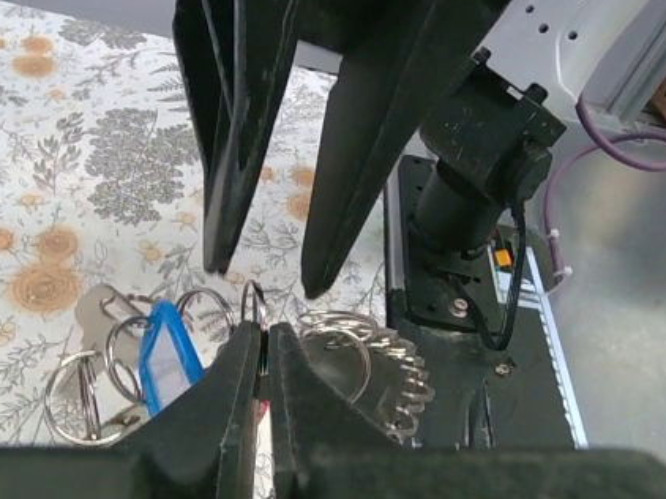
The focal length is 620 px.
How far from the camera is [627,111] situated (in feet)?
2.548

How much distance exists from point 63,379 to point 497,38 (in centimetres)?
34.8

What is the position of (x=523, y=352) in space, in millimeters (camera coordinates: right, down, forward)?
(136, 75, 455)

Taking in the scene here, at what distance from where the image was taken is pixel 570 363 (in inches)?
18.26

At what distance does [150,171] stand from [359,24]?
0.365m

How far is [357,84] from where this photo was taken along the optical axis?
15.6 centimetres

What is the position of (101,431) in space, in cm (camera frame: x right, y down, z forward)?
(-13.1, 10.3, 33.4)

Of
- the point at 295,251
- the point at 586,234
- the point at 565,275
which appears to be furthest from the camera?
the point at 586,234

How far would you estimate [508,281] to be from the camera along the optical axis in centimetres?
50.8

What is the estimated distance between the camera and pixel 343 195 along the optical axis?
0.143 m

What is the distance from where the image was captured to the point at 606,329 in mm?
501

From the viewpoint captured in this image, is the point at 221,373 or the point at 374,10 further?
the point at 374,10

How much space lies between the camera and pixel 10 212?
1.408 ft

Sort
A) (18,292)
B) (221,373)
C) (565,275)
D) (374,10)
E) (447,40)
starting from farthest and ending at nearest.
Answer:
(565,275) → (18,292) → (374,10) → (447,40) → (221,373)

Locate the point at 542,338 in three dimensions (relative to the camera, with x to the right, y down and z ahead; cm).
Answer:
(15.5, 6.7, 47.1)

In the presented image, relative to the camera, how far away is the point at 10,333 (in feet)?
1.184

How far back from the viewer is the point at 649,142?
2.447ft

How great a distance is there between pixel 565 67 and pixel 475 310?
177 mm

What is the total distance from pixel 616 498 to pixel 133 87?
60.8 cm

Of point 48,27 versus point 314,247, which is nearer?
point 314,247

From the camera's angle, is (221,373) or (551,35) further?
(551,35)

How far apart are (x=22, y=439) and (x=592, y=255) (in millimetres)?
478

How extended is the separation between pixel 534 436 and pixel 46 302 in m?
0.328
